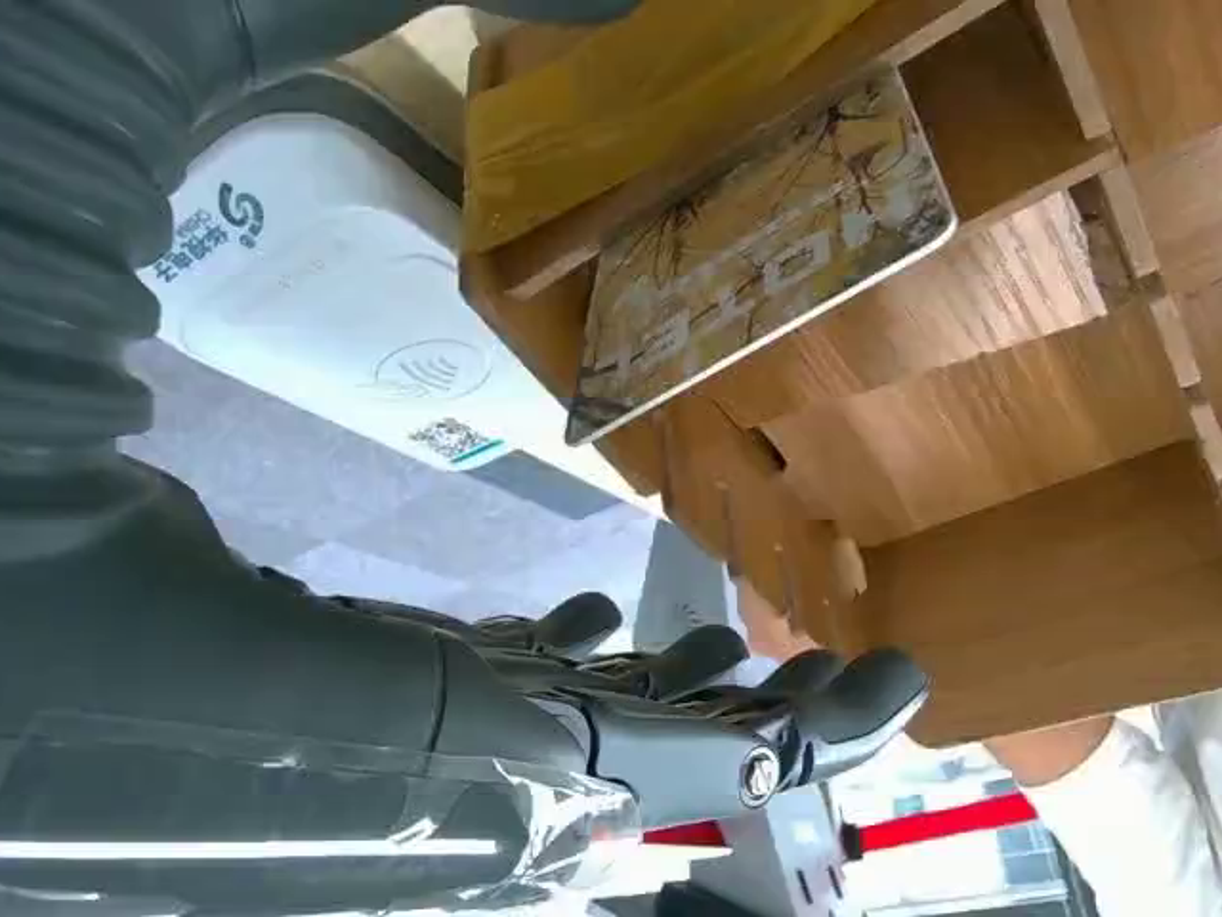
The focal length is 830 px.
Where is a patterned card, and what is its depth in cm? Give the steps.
Position in the image: (827, 209)
Edge pixels: (585, 344), (928, 149)
Size in pixels = √((928 - 585)² + (344 - 149)²) = 395 px
Actual size ≈ 5.3 cm
Depth = focal length × actual size / size in pixels = 830 × 5.3 / 395 = 11.1 cm
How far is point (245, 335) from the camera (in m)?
0.206
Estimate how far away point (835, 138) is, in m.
0.112
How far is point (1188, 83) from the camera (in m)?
0.126
